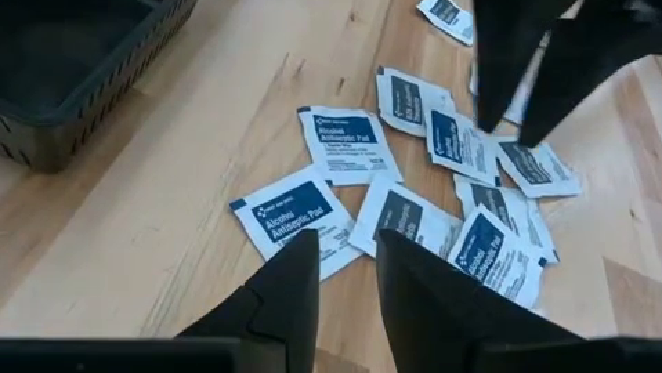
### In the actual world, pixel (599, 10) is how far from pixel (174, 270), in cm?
21.6 centimetres

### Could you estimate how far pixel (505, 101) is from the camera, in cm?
22.6 centimetres

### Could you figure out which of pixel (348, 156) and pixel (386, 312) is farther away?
pixel (348, 156)

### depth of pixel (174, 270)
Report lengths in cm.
17.0 centimetres

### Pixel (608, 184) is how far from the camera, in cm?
31.3 centimetres

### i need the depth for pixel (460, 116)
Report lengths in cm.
29.2 centimetres

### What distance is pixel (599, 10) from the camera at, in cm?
20.4 centimetres

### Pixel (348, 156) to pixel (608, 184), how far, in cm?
19.6 centimetres

